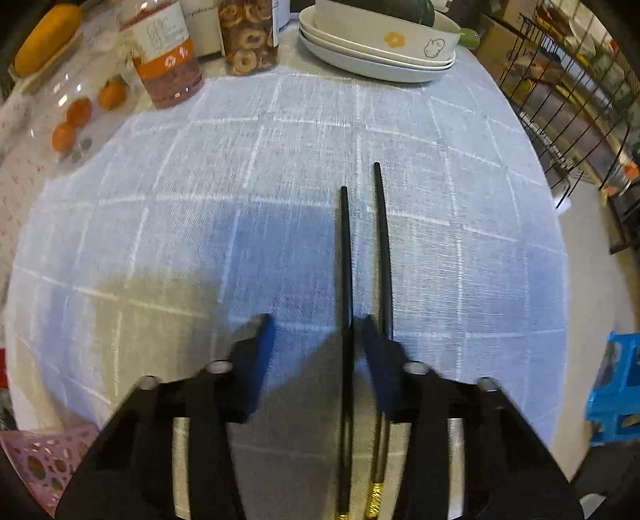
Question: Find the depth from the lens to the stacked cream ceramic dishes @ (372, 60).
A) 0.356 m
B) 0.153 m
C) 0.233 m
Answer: B)

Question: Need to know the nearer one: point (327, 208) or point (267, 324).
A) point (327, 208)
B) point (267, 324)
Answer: B)

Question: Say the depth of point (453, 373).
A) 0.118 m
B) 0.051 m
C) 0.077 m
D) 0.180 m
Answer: A)

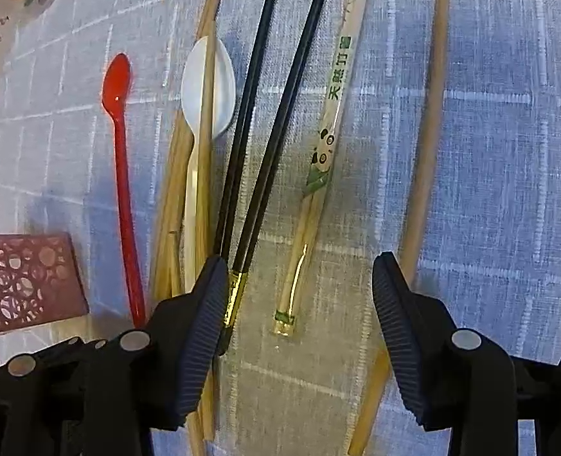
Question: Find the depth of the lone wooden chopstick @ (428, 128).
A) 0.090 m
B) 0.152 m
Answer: B)

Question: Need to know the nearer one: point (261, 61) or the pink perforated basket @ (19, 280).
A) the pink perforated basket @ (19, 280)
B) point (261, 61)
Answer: B)

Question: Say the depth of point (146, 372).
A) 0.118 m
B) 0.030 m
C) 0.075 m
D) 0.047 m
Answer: C)

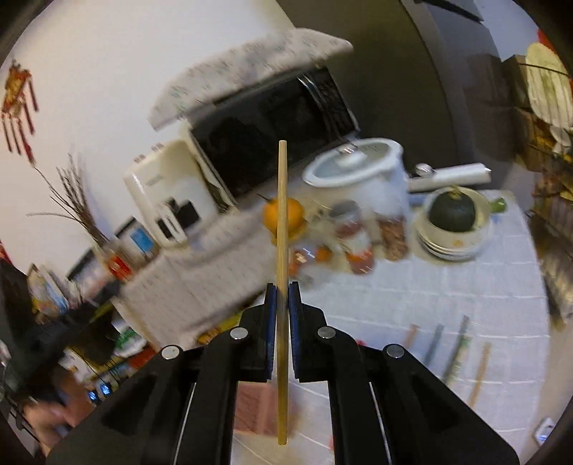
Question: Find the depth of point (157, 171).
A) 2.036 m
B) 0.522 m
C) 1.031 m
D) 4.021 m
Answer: B)

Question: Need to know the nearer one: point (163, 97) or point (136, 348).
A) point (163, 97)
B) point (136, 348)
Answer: A)

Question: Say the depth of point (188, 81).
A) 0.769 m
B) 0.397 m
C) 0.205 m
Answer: B)

